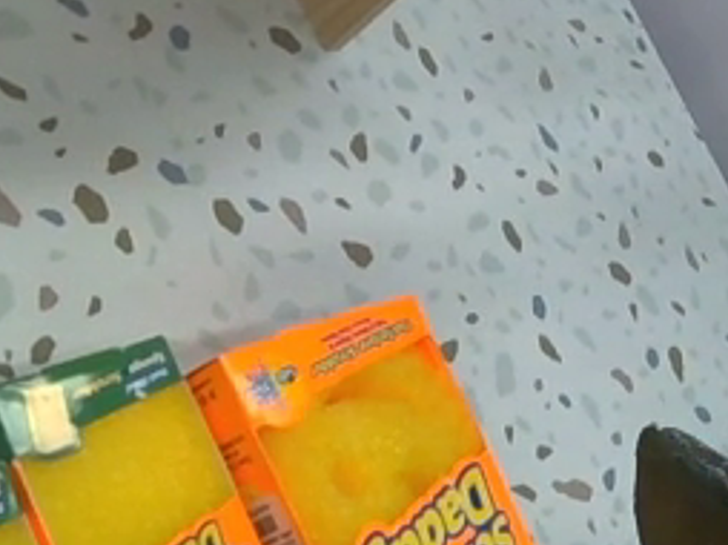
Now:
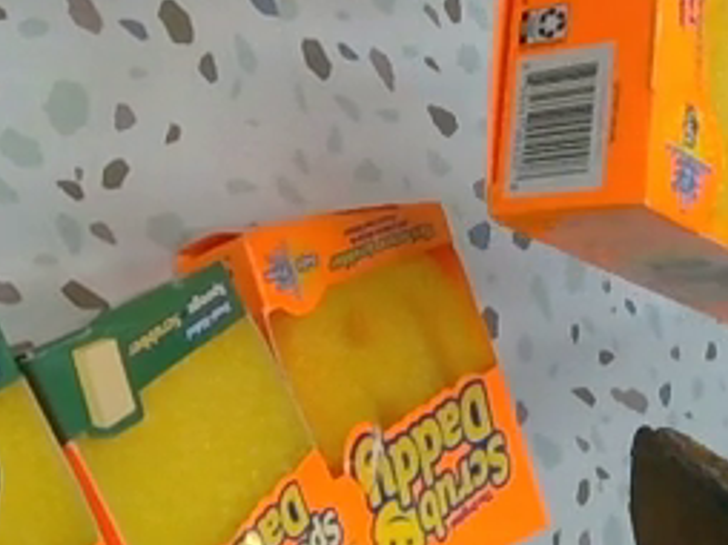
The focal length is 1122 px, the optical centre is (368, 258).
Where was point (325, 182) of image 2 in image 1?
[245, 328]
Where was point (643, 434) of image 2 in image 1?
on the gripper
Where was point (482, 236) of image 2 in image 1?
hidden
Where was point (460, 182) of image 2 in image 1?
hidden
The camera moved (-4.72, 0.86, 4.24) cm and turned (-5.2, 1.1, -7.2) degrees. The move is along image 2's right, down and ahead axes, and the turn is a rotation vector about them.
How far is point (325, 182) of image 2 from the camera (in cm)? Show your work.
Match in image 1: (245, 328)
Lens distortion: small
Corrected for the turn = (245, 328) rotated by (5.2, -1.1, 7.2) degrees = (222, 209)
Disparity in x = 222 - 325 = -103 px
Pixels from centre = 222 - 368 = -146 px
Depth = (focal length × move right - pixels from centre × move ahead) / disparity = (1122 × (-4.72) - (-146) × 4.24) / (-103) = (-5295.84 - (-619.04)) / (-103) = -4676.8 / (-103) = 45.4 cm
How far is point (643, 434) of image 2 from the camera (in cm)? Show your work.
Match in image 1: it moves with the camera, so can't triangulate
Estimated depth ≈ 14.6 cm
